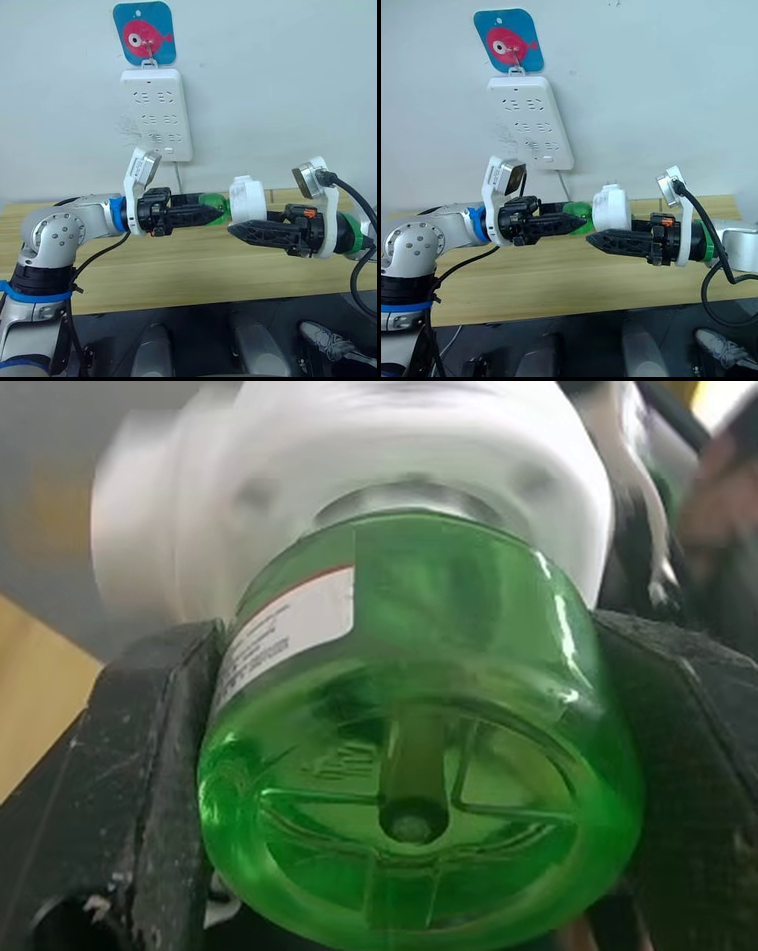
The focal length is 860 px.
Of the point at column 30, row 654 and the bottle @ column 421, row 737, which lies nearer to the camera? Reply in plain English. That would be the bottle @ column 421, row 737.
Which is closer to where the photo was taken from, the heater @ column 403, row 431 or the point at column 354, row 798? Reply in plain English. The point at column 354, row 798 is in front.
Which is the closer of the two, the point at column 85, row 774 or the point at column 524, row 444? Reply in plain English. The point at column 85, row 774 is closest.
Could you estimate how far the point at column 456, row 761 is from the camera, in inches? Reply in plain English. The depth is 3.1 inches.
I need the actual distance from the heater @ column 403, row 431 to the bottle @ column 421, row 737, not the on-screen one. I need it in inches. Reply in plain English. ~1.8 inches
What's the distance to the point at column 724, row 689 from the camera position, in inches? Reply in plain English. Approximately 2.9 inches.
